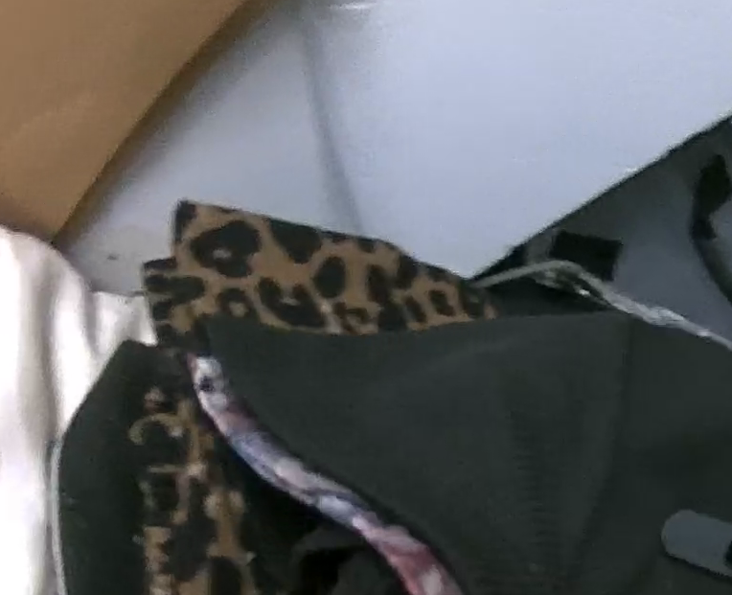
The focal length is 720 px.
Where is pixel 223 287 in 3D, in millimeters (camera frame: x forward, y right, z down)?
(245, -49, -4)

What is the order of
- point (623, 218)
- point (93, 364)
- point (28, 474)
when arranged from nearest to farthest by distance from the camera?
point (28, 474) → point (93, 364) → point (623, 218)

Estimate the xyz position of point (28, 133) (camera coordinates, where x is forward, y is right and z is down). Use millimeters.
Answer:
(242, -126, -66)

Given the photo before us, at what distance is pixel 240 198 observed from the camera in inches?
12.26

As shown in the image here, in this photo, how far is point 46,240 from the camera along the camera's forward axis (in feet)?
0.941

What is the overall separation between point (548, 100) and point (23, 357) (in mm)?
231

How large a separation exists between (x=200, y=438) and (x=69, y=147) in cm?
13.2

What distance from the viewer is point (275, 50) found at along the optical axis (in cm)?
26.1

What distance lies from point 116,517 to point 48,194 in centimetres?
13.7

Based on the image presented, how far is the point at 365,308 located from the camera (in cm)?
28.4

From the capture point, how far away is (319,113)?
11.24 inches

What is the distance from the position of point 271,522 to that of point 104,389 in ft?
0.281

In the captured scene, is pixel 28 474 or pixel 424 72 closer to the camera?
pixel 28 474

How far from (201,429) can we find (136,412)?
46 mm

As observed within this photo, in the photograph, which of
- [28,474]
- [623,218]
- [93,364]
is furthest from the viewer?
[623,218]

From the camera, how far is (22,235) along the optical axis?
266 millimetres

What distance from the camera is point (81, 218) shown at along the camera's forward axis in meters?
0.297

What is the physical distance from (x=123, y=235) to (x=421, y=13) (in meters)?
0.159

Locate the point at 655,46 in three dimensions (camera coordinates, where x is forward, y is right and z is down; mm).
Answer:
(277, 119, -114)

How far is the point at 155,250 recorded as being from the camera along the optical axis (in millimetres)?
320

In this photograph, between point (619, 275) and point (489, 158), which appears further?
point (619, 275)

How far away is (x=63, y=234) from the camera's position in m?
0.297

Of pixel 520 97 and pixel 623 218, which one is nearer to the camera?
pixel 520 97
